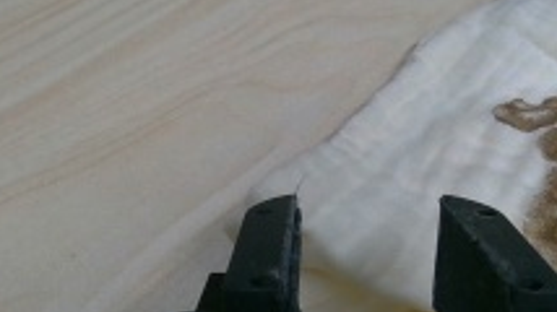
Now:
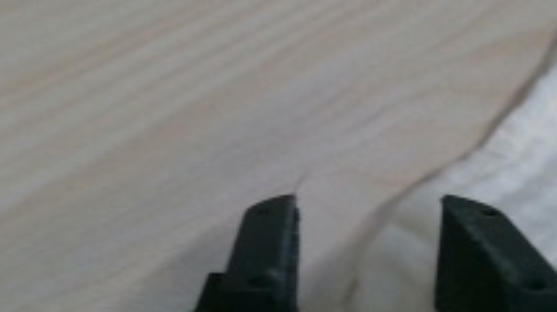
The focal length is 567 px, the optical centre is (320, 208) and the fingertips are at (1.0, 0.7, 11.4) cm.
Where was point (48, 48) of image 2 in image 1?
[11, 6]
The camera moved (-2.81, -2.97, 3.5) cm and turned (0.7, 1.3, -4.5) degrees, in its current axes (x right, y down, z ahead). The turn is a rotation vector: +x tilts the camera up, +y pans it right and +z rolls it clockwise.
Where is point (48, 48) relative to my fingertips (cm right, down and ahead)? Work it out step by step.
In image 1: (11, 6)
Lens distortion: small
Without the rotation = (11, 6) rotated by (-0.7, -1.3, 4.5) degrees = (12, -13)
Parallax in y = -13 - 48 = -61 px
Pixels from centre = -13 - 208 = -221 px
Depth = (focal length * move down - pixels from centre * move ahead) / parallax = (567 * (-2.97) - (-221) * 3.5) / (-61) = (-1683.99 - (-773.5)) / (-61) = -910.49 / (-61) = 14.9 cm
Right of the camera = (x - centre x) * depth / focal length = (48 - 320) * 14.9 / 567 = -7.1 cm
Down from the camera = (y - centre y) * depth / focal length = (48 - 208) * 14.9 / 567 = -4.2 cm
Offset = (right, down, depth) - fingertips = (-7.1, -4.2, 14.9) - (1.0, 0.7, 11.4) = (-8.1, -4.9, 3.5) cm
Would closing now pinch that exact spot? no
